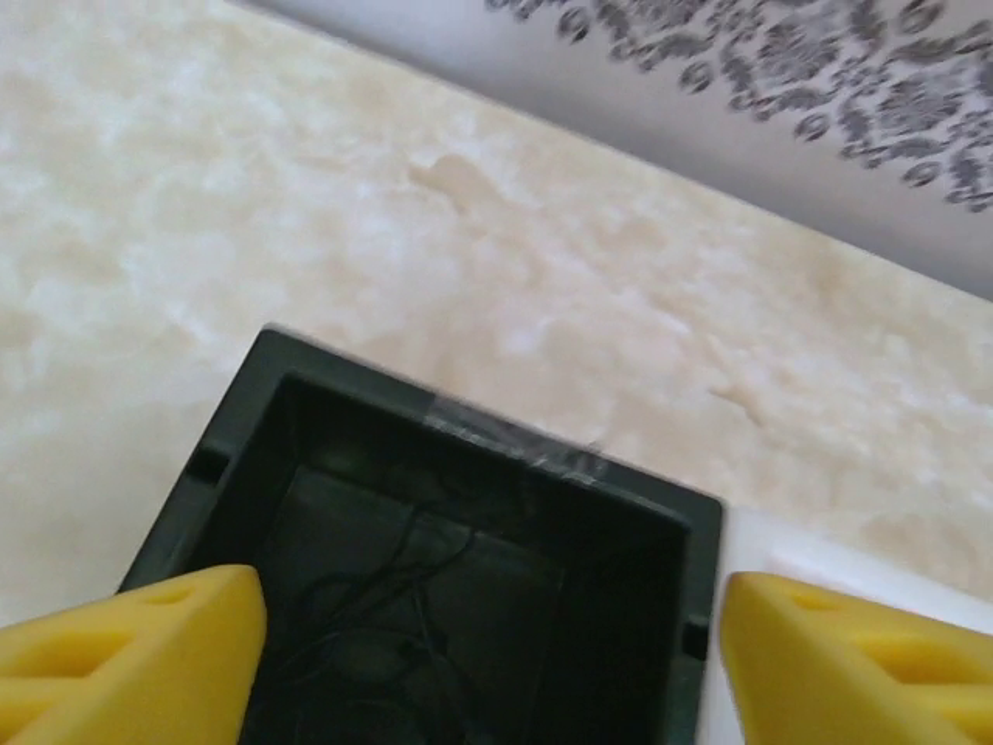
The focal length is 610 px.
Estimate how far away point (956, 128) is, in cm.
26.5
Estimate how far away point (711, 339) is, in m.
0.270
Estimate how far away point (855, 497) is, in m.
0.256
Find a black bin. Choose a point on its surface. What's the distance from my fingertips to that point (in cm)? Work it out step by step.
Where the fingertips would meet: pixel (491, 600), depth ≈ 9.4 cm
Black bin: pixel (477, 581), depth ≈ 20.2 cm
Ahead = object depth - fingertip depth = 20.2 - 9.4 = 10.8 cm
Right of the fingertips ≈ -0.4 cm
Down from the fingertips ≈ 3.3 cm
Straight-line distance = √(ahead² + right² + down²) = √(10.8² + (-0.4)² + 3.3²) = 11.3 cm
